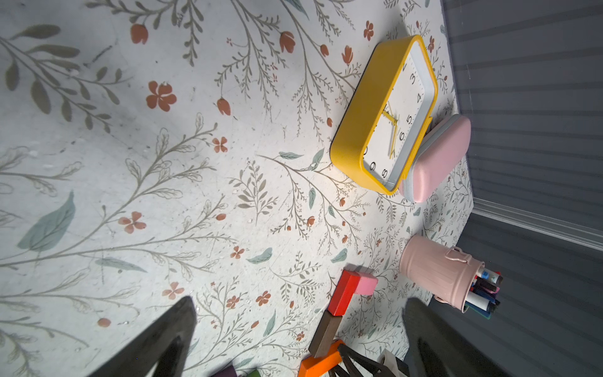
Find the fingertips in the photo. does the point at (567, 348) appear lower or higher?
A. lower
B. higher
A.
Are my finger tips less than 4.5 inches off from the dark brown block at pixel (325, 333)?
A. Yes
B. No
B.
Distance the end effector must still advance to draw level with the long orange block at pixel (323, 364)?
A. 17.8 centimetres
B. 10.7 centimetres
B.
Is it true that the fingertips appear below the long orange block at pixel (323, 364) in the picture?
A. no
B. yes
A.
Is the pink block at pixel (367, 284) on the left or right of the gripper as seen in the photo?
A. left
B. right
B.
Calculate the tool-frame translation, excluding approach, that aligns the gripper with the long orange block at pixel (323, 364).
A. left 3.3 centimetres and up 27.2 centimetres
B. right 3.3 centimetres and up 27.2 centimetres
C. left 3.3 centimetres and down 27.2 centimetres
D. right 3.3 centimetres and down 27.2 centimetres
D.
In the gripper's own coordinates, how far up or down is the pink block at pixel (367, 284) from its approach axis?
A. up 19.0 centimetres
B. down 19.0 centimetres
B.
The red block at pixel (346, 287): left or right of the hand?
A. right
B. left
A.
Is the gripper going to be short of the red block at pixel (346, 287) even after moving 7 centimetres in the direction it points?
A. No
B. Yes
B.
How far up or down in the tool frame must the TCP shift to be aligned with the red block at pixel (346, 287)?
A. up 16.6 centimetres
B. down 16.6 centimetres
B.
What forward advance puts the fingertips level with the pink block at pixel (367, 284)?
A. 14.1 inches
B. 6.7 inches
B.
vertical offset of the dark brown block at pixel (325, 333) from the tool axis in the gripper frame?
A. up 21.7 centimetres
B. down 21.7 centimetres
B.
